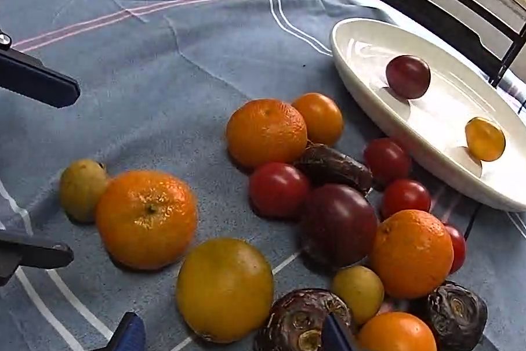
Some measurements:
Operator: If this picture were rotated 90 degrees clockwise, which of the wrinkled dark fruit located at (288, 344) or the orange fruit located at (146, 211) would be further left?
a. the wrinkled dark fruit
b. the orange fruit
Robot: a
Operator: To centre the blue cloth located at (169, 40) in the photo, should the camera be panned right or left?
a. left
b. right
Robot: a
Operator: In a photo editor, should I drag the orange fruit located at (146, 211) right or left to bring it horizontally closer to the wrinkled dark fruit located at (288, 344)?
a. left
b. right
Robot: b
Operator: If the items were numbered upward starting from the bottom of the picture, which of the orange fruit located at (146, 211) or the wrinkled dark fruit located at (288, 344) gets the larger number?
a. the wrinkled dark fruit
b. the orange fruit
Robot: b
